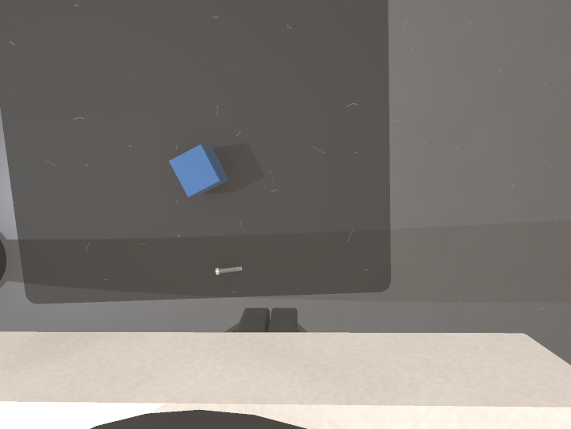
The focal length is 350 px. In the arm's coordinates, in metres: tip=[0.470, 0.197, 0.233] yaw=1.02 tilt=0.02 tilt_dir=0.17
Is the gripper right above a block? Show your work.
Block: pixel (198, 170)
Where the gripper would land: (287, 221)
Offset right in the picture ≈ -0.085 m
Offset up in the picture ≈ 0.058 m
Picture right, in the arm's axes = (cos(yaw), sin(yaw)) = (cos(1.02), sin(1.02)) = (0.523, 0.852)
Picture up, in the arm's axes = (-sin(yaw), cos(yaw)) = (-0.852, 0.523)
Move = offset right × picture right + offset up × picture up = -0.085 × (0.523, 0.852) + 0.058 × (-0.852, 0.523) = (-0.094, -0.042) m
Target = tip + move = (0.470, 0.197) + (-0.094, -0.042) = (0.376, 0.155) m
Length of the move = √((-0.094)² + (-0.042)²) = 0.103 m
Lined up (within 0.02 m)? 0.103 ≥ 0.02, so no
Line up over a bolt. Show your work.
Bolt: pixel (228, 270)
Where the gripper would land: (287, 221)
Offset right in the picture ≈ -0.068 m
Offset up in the picture ≈ -0.056 m
Picture right, in the arm's axes = (cos(yaw), sin(yaw)) = (cos(1.02), sin(1.02)) = (0.523, 0.852)
Picture up, in the arm's axes = (-sin(yaw), cos(yaw)) = (-0.852, 0.523)
Move = offset right × picture right + offset up × picture up = -0.068 × (0.523, 0.852) + (-0.056) × (-0.852, 0.523) = (0.012, -0.087) m
Target = tip + move = (0.470, 0.197) + (0.012, -0.087) = (0.482, 0.110) m
Length of the move = √(0.012² + (-0.087)²) = 0.088 m
Lined up before the move (within 0.02 m)? 0.088 ≥ 0.02, so no
